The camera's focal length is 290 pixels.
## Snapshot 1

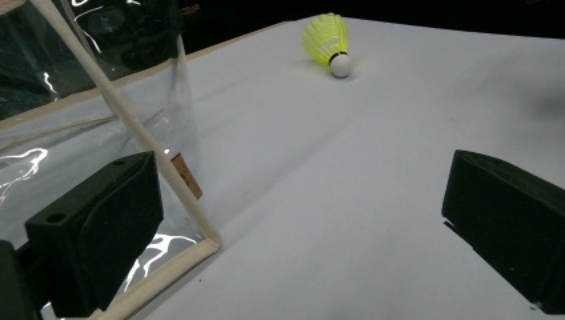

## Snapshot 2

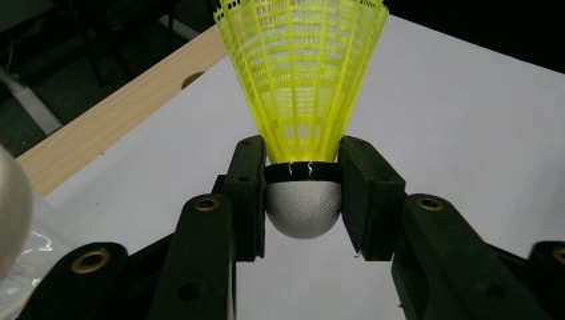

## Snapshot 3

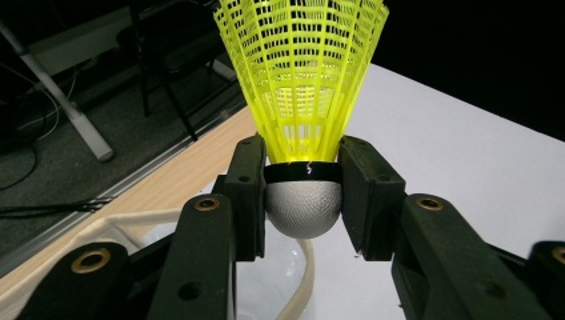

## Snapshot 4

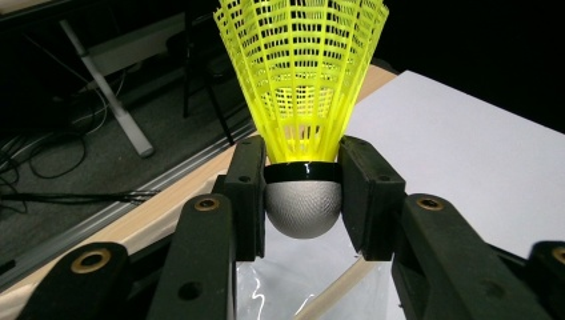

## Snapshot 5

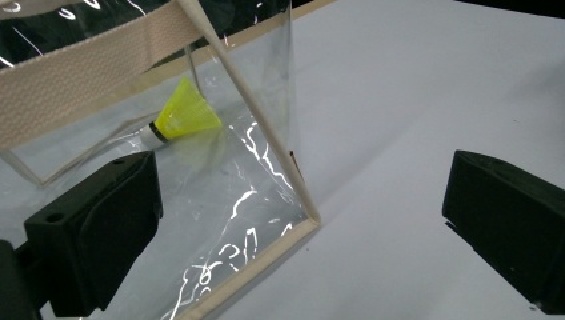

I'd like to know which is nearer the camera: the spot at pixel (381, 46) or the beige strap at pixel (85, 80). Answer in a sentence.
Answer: Depth-wise, of the spot at pixel (381, 46) and the beige strap at pixel (85, 80), the nearer is the beige strap at pixel (85, 80).
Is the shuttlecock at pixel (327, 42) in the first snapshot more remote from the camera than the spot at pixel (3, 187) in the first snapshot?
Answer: Yep
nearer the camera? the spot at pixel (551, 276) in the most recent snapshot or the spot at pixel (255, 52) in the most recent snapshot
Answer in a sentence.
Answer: Between the spot at pixel (255, 52) in the most recent snapshot and the spot at pixel (551, 276) in the most recent snapshot, the nearer to the camera turns out to be the spot at pixel (551, 276) in the most recent snapshot.
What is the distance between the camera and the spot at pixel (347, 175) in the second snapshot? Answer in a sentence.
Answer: The photo places the spot at pixel (347, 175) in the second snapshot at a depth of 8.6 cm.
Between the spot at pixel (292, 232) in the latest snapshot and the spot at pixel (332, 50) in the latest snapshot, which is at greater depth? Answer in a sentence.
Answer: Of the pair the spot at pixel (292, 232) in the latest snapshot and the spot at pixel (332, 50) in the latest snapshot, the one farther out is the spot at pixel (332, 50) in the latest snapshot.
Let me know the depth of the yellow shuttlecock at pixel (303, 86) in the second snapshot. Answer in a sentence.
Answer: The depth of the yellow shuttlecock at pixel (303, 86) in the second snapshot is 8.1 cm.
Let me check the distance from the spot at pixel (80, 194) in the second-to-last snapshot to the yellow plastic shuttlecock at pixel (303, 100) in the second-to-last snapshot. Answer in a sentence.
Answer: Taking depth into account, the spot at pixel (80, 194) in the second-to-last snapshot and the yellow plastic shuttlecock at pixel (303, 100) in the second-to-last snapshot are 149.9 cm apart.
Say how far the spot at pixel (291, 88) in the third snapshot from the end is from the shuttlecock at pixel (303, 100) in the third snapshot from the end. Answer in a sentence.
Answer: The shuttlecock at pixel (303, 100) in the third snapshot from the end lies at a distance from the spot at pixel (291, 88) in the third snapshot from the end of about 0.5 cm.
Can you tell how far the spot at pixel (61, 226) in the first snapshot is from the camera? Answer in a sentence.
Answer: The depth of the spot at pixel (61, 226) in the first snapshot is 5.6 cm.
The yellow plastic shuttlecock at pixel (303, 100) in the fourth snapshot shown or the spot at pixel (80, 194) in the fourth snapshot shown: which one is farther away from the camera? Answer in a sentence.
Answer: Of the yellow plastic shuttlecock at pixel (303, 100) in the fourth snapshot shown and the spot at pixel (80, 194) in the fourth snapshot shown, the one farther from the camera is the spot at pixel (80, 194) in the fourth snapshot shown.
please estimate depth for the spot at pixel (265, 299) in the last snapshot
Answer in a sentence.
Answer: The spot at pixel (265, 299) in the last snapshot lies at roughly 19.8 cm from the camera.
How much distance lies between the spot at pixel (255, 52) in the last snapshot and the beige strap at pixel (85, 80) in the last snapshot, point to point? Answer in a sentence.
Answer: In the real scene, the spot at pixel (255, 52) in the last snapshot and the beige strap at pixel (85, 80) in the last snapshot are separated by 34.3 cm, point to point.
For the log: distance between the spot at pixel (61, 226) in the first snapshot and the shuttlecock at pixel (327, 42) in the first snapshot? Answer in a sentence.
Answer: In the real scene, the spot at pixel (61, 226) in the first snapshot and the shuttlecock at pixel (327, 42) in the first snapshot are separated by 36.4 cm, point to point.
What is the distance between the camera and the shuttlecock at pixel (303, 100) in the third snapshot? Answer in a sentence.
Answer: Along the camera's viewing axis, the shuttlecock at pixel (303, 100) in the third snapshot is 8.4 cm out.
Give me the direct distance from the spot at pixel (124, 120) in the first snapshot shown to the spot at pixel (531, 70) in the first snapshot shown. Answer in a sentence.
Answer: The Euclidean distance from the spot at pixel (124, 120) in the first snapshot shown to the spot at pixel (531, 70) in the first snapshot shown measures 43.0 cm.
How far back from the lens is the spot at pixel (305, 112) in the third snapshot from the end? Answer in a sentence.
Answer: The photo places the spot at pixel (305, 112) in the third snapshot from the end at a depth of 8.5 cm.
